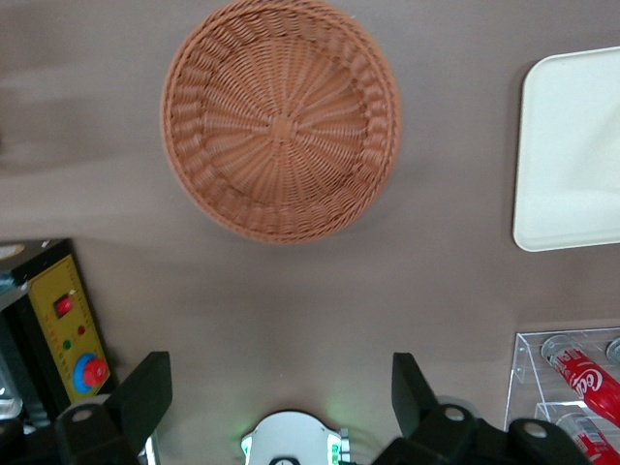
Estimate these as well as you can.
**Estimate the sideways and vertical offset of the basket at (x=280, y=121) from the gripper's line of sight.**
Left by 3 centimetres and up by 15 centimetres

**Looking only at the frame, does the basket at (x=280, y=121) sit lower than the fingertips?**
No

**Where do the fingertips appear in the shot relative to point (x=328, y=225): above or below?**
Below

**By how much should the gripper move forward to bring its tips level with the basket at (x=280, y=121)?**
Roughly 36 centimetres

